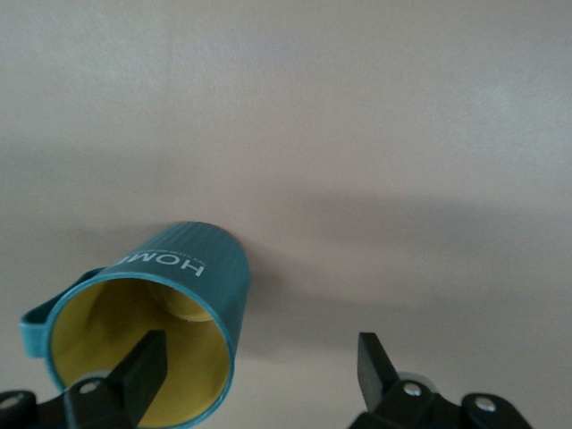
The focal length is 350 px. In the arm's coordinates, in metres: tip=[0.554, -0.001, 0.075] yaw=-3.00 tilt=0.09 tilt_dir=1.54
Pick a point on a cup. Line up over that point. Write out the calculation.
Cup: pixel (181, 285)
Where the gripper would land: (273, 277)
Offset right in the image ~ -0.034 m
Offset up in the image ~ 0.034 m, after correcting for the viewing angle (in raw pixels, the point is below the landing spot)
Image right, in the arm's axes = (cos(yaw), sin(yaw)) = (cos(-3.00), sin(-3.00)) = (-0.990, -0.141)
Image up, in the arm's axes = (-sin(yaw), cos(yaw)) = (0.141, -0.990)
Move = offset right * image right + offset up * image up = -0.034 * (-0.990, -0.141) + 0.034 * (0.141, -0.990) = (0.038, -0.029) m
New position = tip + move = (0.554, -0.001) + (0.038, -0.029) = (0.592, -0.030) m
Distance to move = sqrt(0.038**2 + (-0.029)**2) = 0.048 m
Lined up before moving (within 0.02 m)? 0.048 >= 0.02, so no
